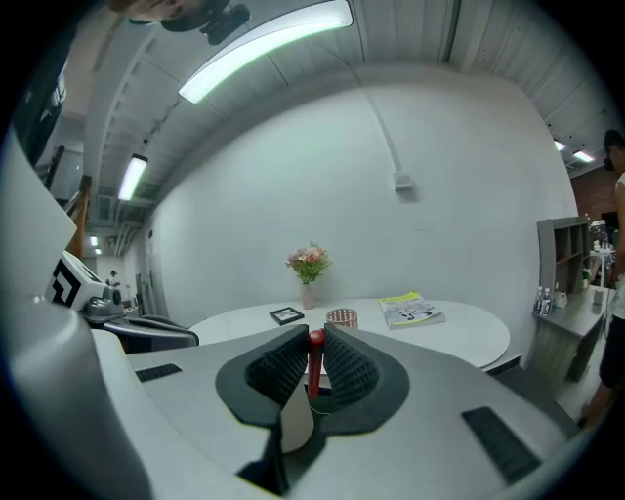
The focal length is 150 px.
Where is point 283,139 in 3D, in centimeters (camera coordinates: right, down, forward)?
(-23.5, -84.9, 94.6)

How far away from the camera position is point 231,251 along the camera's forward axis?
3.630 ft

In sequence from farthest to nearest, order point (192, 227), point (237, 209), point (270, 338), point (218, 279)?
1. point (192, 227)
2. point (218, 279)
3. point (237, 209)
4. point (270, 338)

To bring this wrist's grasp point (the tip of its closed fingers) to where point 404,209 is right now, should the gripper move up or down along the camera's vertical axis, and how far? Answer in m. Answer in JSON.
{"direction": "up", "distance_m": 0.280}

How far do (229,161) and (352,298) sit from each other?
1534mm

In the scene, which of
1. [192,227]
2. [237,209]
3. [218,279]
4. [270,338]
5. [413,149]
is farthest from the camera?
[192,227]

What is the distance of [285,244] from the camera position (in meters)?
0.938

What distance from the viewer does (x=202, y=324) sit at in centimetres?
60.9

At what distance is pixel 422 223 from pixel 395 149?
1.508ft

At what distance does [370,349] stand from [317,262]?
62.0cm

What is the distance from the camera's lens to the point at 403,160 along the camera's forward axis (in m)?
0.695

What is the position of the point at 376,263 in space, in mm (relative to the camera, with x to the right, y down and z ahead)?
(332, 61, 762)

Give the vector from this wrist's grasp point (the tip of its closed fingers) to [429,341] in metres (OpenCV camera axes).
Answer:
(0.325, 0.196, 0.207)

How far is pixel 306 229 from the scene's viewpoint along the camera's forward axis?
35.05 inches

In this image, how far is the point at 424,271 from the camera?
0.679m

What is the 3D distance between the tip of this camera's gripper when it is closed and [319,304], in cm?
72.0

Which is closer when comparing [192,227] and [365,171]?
[365,171]

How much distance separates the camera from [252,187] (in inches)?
40.68

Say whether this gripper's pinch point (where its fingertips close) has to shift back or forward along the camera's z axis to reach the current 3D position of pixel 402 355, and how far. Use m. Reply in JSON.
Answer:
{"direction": "back", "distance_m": 0.044}

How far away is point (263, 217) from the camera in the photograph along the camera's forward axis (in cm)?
99.6

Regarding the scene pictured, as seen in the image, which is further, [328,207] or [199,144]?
[199,144]

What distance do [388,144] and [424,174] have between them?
0.279 m

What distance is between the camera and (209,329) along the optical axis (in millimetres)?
557

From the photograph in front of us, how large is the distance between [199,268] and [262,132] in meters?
1.413

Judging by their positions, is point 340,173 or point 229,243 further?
point 229,243

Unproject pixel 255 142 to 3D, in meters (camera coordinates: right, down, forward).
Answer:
(-0.505, -0.932, 1.039)

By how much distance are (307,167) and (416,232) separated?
2.506 ft
